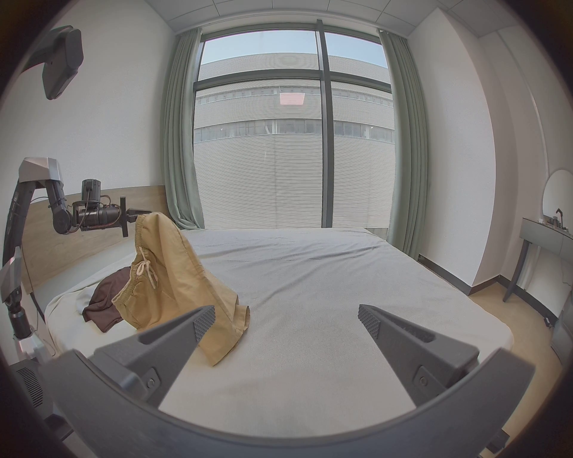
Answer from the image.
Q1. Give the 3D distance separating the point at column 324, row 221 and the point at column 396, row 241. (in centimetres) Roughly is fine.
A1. 82 cm

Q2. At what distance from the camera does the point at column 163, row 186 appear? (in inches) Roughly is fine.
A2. 50 in

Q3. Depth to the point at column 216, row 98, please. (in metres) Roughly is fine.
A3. 1.25 m

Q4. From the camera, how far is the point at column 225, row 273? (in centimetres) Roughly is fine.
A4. 69 cm

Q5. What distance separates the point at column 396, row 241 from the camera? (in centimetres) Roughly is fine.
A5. 141 cm

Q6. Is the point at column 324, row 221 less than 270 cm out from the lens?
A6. yes

